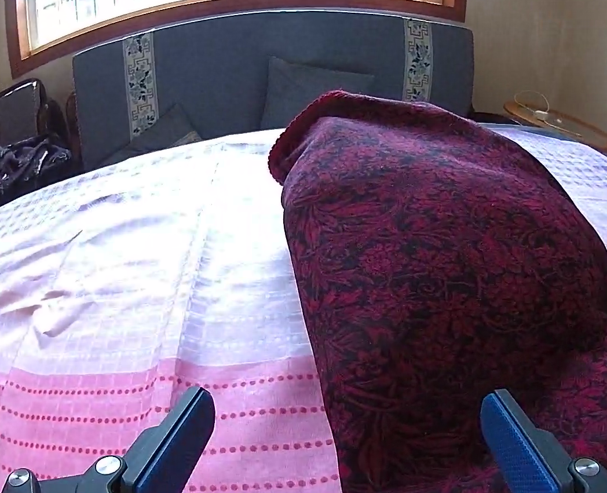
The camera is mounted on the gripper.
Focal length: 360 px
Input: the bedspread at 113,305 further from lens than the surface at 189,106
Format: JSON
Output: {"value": false}
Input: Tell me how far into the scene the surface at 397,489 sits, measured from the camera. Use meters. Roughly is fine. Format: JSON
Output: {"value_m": 0.10}
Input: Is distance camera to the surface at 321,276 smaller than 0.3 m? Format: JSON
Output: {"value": true}
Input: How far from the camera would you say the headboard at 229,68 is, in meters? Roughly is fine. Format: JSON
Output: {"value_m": 1.13}
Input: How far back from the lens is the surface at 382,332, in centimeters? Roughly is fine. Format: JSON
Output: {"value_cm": 13}
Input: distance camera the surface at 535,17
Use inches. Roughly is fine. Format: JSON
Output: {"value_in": 50}
